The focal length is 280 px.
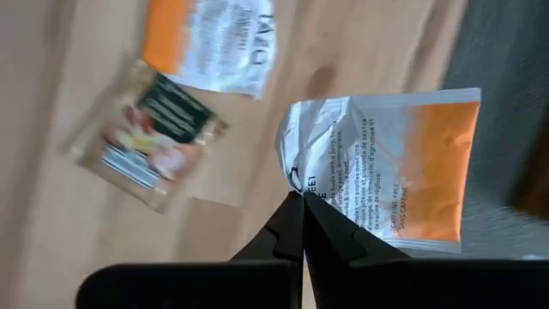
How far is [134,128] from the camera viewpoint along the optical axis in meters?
0.170

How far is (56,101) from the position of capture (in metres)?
0.160

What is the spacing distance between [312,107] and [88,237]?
0.563ft

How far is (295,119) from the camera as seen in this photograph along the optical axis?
0.333ft

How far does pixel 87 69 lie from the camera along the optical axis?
0.160 m

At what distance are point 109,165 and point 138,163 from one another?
0.017 metres

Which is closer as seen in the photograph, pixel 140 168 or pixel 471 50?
pixel 140 168

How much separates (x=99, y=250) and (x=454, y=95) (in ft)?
0.708

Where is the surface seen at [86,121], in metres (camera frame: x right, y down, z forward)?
(-0.115, -0.020, 0.165)

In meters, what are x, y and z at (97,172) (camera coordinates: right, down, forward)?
(-0.112, 0.011, 0.170)

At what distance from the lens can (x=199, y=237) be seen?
0.649ft

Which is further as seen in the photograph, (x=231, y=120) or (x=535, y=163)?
(x=535, y=163)

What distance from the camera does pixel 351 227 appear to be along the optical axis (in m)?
0.075

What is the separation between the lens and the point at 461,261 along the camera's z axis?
35mm

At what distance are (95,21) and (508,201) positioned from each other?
0.369 meters

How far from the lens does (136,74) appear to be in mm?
167

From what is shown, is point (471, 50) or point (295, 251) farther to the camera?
point (471, 50)

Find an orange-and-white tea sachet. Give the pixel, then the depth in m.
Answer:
(403, 163), 0.102 m
